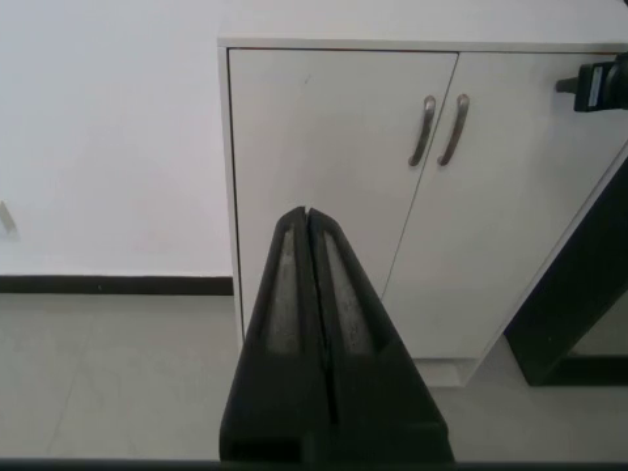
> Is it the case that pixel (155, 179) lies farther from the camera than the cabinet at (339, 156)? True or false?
true
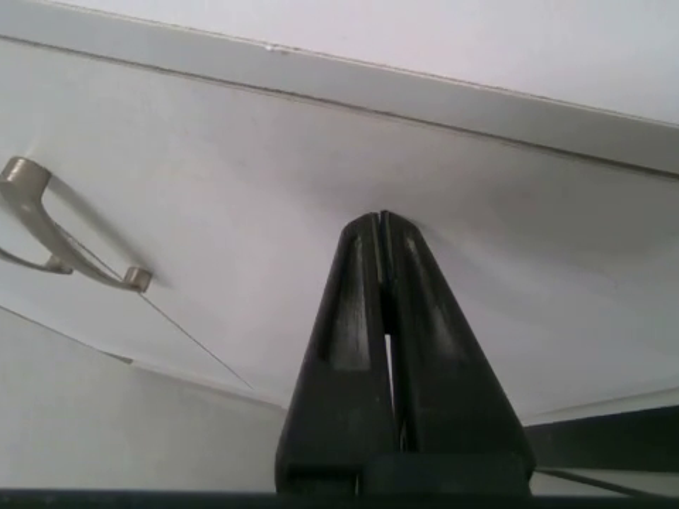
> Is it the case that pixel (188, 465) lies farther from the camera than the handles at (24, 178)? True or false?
true
